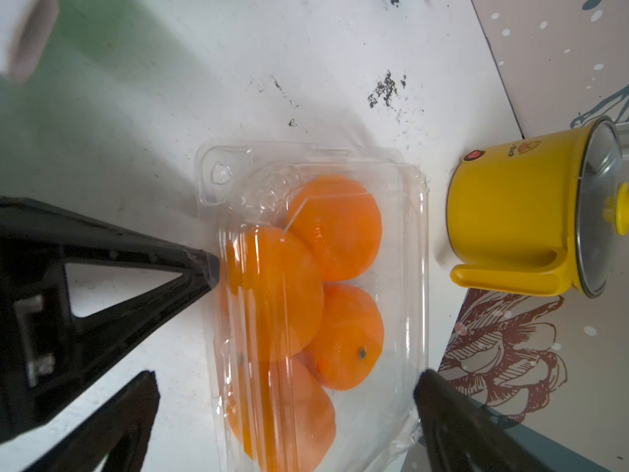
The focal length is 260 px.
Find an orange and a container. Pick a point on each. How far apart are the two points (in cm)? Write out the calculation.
Orange: at (332, 215), depth ≈ 17.2 cm
Container: at (545, 209), depth ≈ 24.9 cm
Gap in the image plane ≈ 21.4 cm
Depth gap = 24.9 - 17.2 = 7.7 cm
Straight-line distance = sqrt(gap in the image plane^2 + depth gap^2) = sqrt(21.4^2 + 7.7^2) = 22.7 cm
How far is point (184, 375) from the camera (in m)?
0.18
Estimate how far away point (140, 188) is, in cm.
16.5
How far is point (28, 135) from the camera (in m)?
0.14
